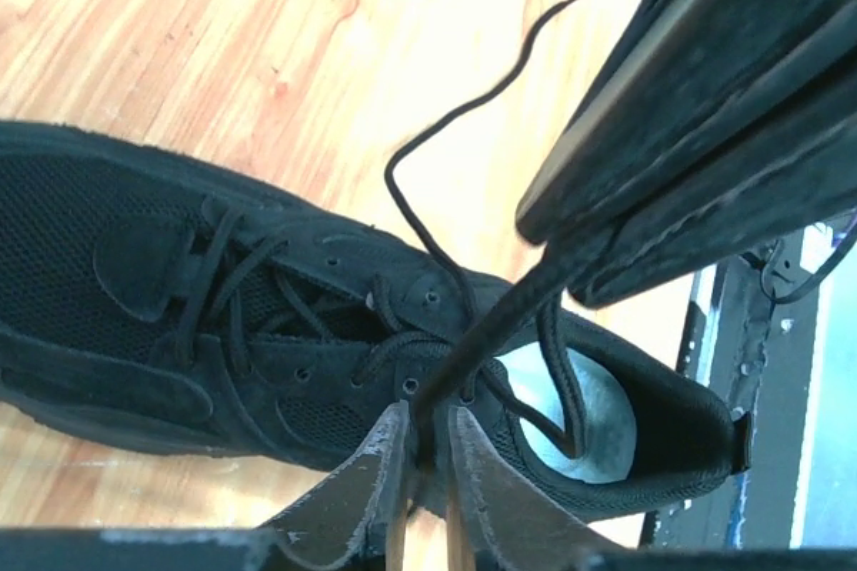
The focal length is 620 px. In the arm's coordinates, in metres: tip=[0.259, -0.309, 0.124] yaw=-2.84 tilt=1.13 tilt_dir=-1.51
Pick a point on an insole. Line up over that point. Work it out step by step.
Insole: at (602, 467)
Going straight down, the gripper lands at: (301, 433)
Error right in the image ≈ 0.086 m
Error up in the image ≈ -0.012 m
Image right, in the arm's axes = (cos(yaw), sin(yaw)) = (cos(-2.84), sin(-2.84)) = (-0.955, -0.297)
Image up, in the arm's axes = (-sin(yaw), cos(yaw)) = (0.297, -0.955)
Move = error right × image right + error up × image up = 0.086 × (-0.955, -0.297) + (-0.012) × (0.297, -0.955) = (-0.086, -0.014) m
New position = tip + move = (0.259, -0.309) + (-0.086, -0.014) = (0.173, -0.323) m
Length of the move = √((-0.086)² + (-0.014)²) = 0.087 m
Lined up before the move (within 0.02 m)? 0.087 ≥ 0.02, so no
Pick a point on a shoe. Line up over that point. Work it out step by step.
Shoe: at (117, 286)
Going straight down, the gripper lands at: (301, 433)
Error right in the image ≈ -0.071 m
Error up in the image ≈ 0.034 m
Image right, in the arm's axes = (cos(yaw), sin(yaw)) = (cos(-2.84), sin(-2.84)) = (-0.955, -0.297)
Image up, in the arm's axes = (-sin(yaw), cos(yaw)) = (0.297, -0.955)
Move = error right × image right + error up × image up = -0.071 × (-0.955, -0.297) + 0.034 × (0.297, -0.955) = (0.078, -0.011) m
New position = tip + move = (0.259, -0.309) + (0.078, -0.011) = (0.337, -0.320) m
Length of the move = √(0.078² + (-0.011)²) = 0.079 m
Lined up before the move (within 0.02 m)? 0.079 ≥ 0.02, so no
